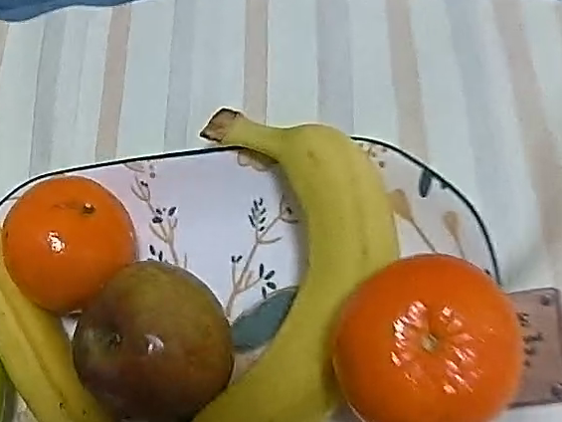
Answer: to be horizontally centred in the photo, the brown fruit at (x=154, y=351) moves right.
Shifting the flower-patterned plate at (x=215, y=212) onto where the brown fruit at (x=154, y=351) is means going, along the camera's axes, 0.011 m to the left, 0.059 m down and 0.068 m back.
